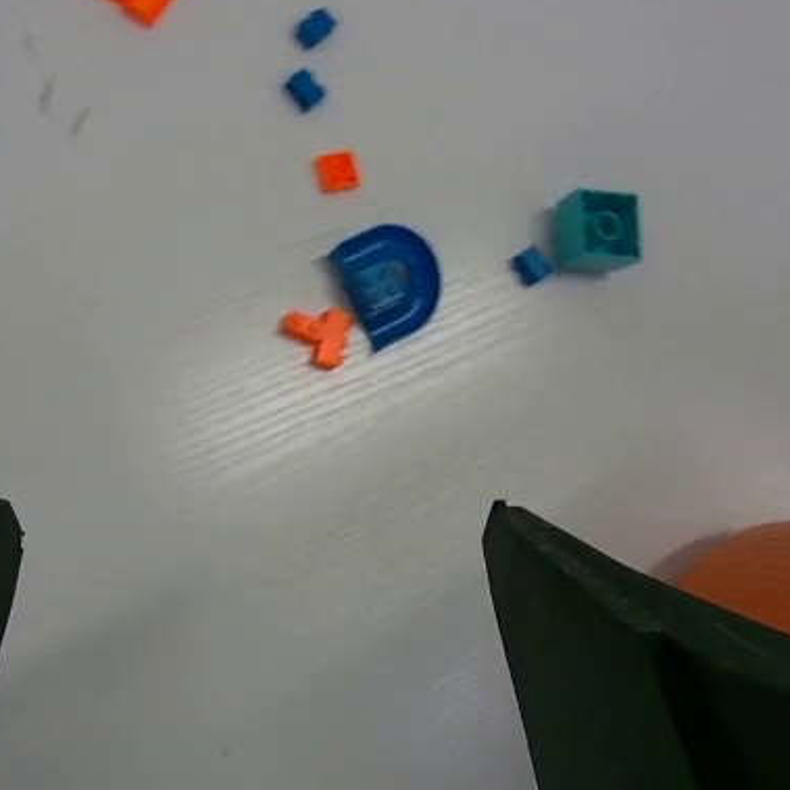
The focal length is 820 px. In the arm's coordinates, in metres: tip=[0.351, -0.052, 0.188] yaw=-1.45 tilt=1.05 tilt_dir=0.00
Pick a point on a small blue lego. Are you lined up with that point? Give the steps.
Small blue lego: pixel (322, 21)
Going straight down, the gripper lands at: (173, 545)
Error right in the picture ≈ 0.060 m
Error up in the picture ≈ 0.227 m
Picture right, in the arm's axes = (cos(yaw), sin(yaw)) = (cos(-1.45), sin(-1.45)) = (0.121, -0.993)
Picture up, in the arm's axes = (-sin(yaw), cos(yaw)) = (0.993, 0.121)
Move = error right × picture right + error up × picture up = 0.060 × (0.121, -0.993) + 0.227 × (0.993, 0.121) = (0.233, -0.032) m
New position = tip + move = (0.351, -0.052) + (0.233, -0.032) = (0.584, -0.084) m
Length of the move = √(0.233² + (-0.032)²) = 0.235 m
Lined up (within 0.02 m)? 0.235 ≥ 0.02, so no
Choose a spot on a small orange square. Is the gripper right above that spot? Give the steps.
Small orange square: pixel (340, 174)
Going straight down, the gripper lands at: (173, 545)
Error right in the picture ≈ 0.070 m
Error up in the picture ≈ 0.161 m
Picture right, in the arm's axes = (cos(yaw), sin(yaw)) = (cos(-1.45), sin(-1.45)) = (0.121, -0.993)
Picture up, in the arm's axes = (-sin(yaw), cos(yaw)) = (0.993, 0.121)
Move = error right × picture right + error up × picture up = 0.070 × (0.121, -0.993) + 0.161 × (0.993, 0.121) = (0.168, -0.050) m
New position = tip + move = (0.351, -0.052) + (0.168, -0.050) = (0.519, -0.102) m
Length of the move = √(0.168² + (-0.050)²) = 0.175 m
Lined up (within 0.02 m)? 0.175 ≥ 0.02, so no
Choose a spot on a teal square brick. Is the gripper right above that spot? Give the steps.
Teal square brick: pixel (595, 219)
Going straight down, the gripper lands at: (173, 545)
Error right in the picture ≈ 0.183 m
Error up in the picture ≈ 0.143 m
Picture right, in the arm's axes = (cos(yaw), sin(yaw)) = (cos(-1.45), sin(-1.45)) = (0.121, -0.993)
Picture up, in the arm's axes = (-sin(yaw), cos(yaw)) = (0.993, 0.121)
Move = error right × picture right + error up × picture up = 0.183 × (0.121, -0.993) + 0.143 × (0.993, 0.121) = (0.164, -0.164) m
New position = tip + move = (0.351, -0.052) + (0.164, -0.164) = (0.515, -0.216) m
Length of the move = √(0.164² + (-0.164)²) = 0.232 m
Lined up (within 0.02 m)? 0.232 ≥ 0.02, so no
